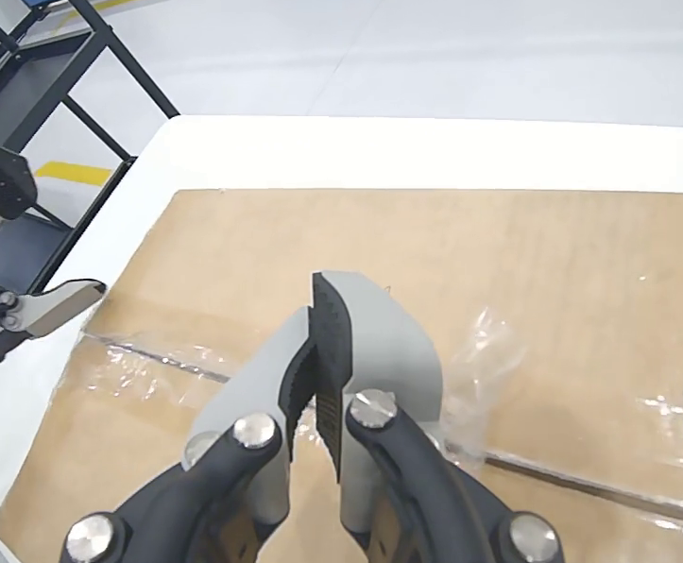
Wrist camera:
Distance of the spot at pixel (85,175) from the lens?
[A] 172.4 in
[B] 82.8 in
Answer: [B] 82.8 in
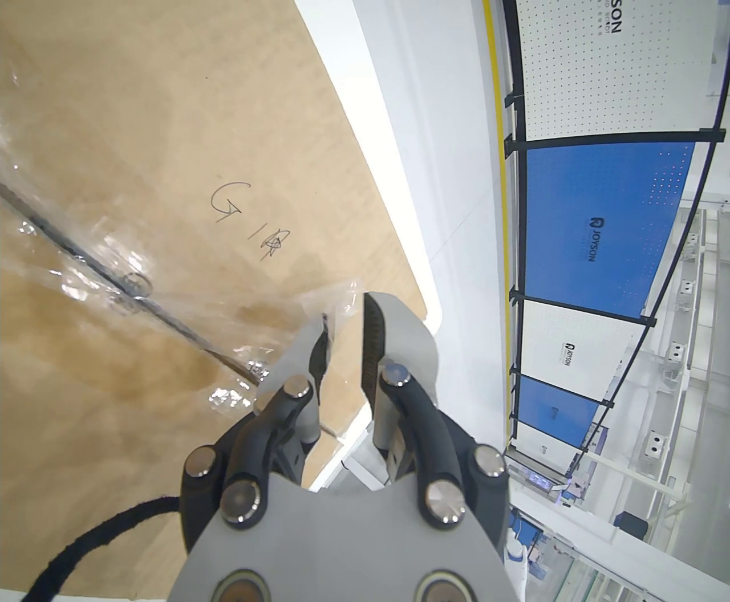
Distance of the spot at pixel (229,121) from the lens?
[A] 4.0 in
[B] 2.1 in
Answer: [A] 4.0 in
